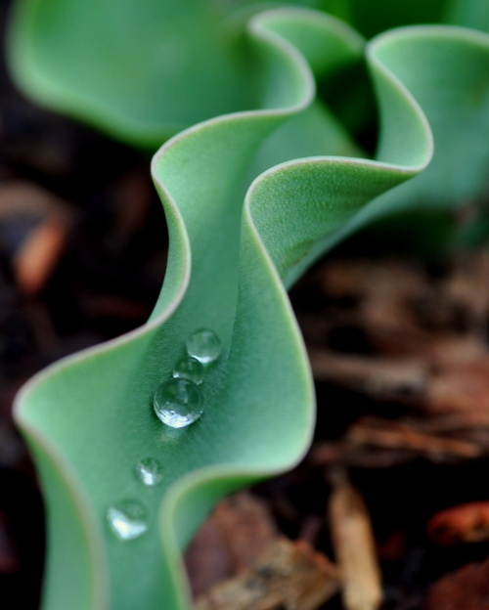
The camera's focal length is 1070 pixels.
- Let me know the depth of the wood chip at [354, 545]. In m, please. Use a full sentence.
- The range from the camera to the wood chip at [354, 545] is 0.139 meters.
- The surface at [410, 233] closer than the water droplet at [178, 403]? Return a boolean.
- False
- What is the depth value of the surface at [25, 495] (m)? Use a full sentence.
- The estimated depth of the surface at [25, 495] from the camera is 0.140 meters.
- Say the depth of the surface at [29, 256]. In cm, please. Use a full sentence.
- The surface at [29, 256] lies at roughly 17.4 centimeters from the camera.
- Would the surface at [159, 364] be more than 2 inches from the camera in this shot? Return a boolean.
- True
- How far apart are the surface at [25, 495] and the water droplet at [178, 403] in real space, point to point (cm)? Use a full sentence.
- In the real scene, the surface at [25, 495] and the water droplet at [178, 403] are separated by 3.9 centimeters, point to point.
